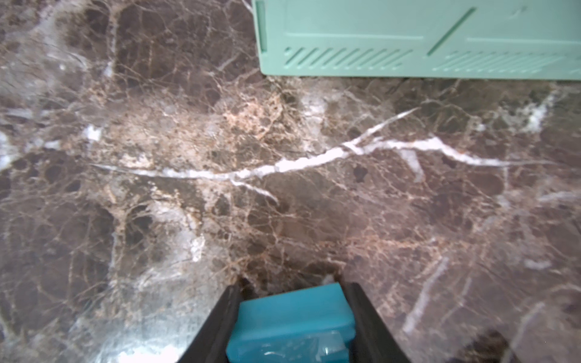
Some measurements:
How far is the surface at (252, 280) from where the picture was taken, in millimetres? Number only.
101

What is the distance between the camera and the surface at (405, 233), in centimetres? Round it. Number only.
11

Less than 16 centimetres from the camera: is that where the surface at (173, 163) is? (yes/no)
yes

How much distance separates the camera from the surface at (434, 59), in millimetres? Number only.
102

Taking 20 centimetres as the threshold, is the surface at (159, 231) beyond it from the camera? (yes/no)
no

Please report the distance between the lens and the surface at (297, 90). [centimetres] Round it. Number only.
11

